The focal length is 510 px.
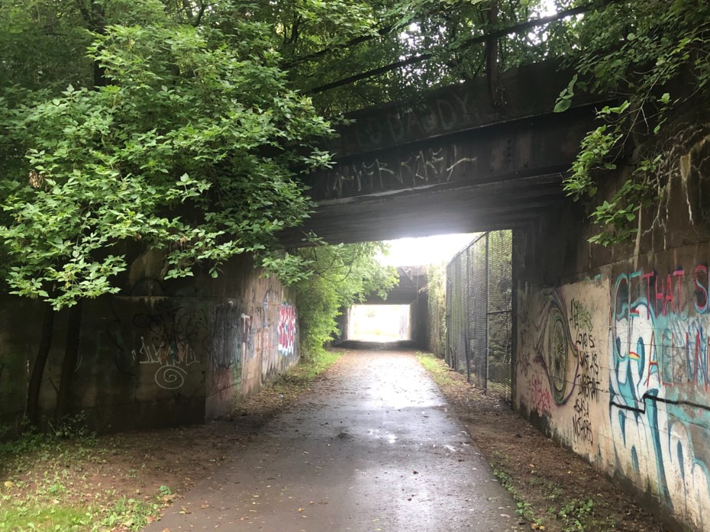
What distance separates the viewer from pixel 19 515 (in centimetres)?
470

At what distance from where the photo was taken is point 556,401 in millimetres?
7927

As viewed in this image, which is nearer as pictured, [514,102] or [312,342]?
[514,102]

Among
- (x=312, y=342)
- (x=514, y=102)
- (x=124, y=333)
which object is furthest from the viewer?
(x=312, y=342)

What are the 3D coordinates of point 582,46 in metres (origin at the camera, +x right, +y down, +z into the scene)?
(2.59, -2.50, 5.81)

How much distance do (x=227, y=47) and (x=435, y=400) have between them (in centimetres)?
901

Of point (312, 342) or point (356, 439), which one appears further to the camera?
point (312, 342)

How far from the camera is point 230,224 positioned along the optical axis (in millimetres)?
6207

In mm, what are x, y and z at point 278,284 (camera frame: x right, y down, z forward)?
(-2277, 545, 15196)

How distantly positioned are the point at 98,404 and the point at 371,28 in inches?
272

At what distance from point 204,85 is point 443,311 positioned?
1807cm

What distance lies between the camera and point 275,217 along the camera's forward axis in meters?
6.91

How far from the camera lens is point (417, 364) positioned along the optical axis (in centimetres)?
2080

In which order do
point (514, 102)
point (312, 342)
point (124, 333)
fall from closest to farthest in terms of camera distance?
point (514, 102), point (124, 333), point (312, 342)

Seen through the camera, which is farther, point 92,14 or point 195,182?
point 92,14

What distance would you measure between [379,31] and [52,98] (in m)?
4.72

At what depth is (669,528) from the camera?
4.56 meters

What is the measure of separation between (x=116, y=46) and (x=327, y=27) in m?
2.99

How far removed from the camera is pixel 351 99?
9.28m

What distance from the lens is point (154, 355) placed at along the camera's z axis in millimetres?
8368

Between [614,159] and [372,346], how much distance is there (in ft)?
95.5

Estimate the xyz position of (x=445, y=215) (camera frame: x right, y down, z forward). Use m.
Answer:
(1.68, -0.93, 9.48)

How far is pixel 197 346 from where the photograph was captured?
877 centimetres
